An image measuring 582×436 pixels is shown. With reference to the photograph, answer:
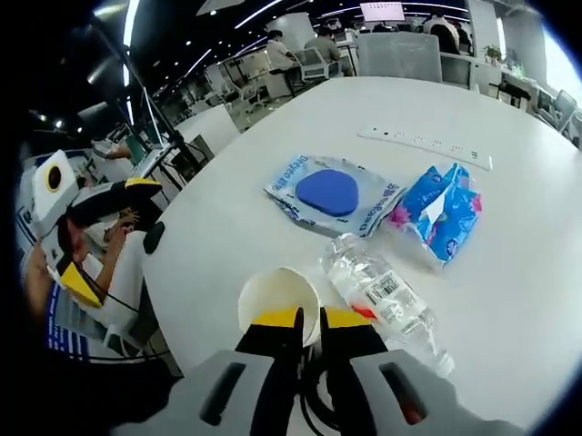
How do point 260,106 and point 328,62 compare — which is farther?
point 260,106

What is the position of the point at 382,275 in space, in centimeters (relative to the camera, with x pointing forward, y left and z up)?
(16.0, -6.8, -4.9)

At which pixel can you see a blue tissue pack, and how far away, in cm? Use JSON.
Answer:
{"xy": [441, 211], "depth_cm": 17.4}

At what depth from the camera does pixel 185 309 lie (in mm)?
265

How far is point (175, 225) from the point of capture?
0.428 metres

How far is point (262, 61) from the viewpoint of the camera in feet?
10.056

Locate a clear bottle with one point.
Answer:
(382,295)

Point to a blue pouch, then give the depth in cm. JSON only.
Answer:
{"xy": [330, 193], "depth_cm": 29.4}

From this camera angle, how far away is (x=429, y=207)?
167 mm

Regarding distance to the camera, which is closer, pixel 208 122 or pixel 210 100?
pixel 208 122

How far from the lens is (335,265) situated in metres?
0.191

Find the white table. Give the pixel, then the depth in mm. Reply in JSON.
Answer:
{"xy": [227, 228], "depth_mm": 348}

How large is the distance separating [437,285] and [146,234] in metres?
0.679

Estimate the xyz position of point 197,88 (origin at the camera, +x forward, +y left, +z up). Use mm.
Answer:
(3640, 2950, 3600)

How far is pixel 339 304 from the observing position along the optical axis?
0.209 metres

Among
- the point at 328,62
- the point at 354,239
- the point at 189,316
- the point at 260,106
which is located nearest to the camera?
the point at 354,239

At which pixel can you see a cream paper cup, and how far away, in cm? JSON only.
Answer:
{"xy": [275, 298], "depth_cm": 14.4}

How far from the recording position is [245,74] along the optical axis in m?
3.495

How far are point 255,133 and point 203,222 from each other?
38.3cm

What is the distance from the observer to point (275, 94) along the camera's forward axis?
10.848ft

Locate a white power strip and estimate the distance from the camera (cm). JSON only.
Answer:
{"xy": [426, 145], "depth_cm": 31.9}

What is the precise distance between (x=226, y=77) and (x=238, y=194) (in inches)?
209.74

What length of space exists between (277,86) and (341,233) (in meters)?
3.964
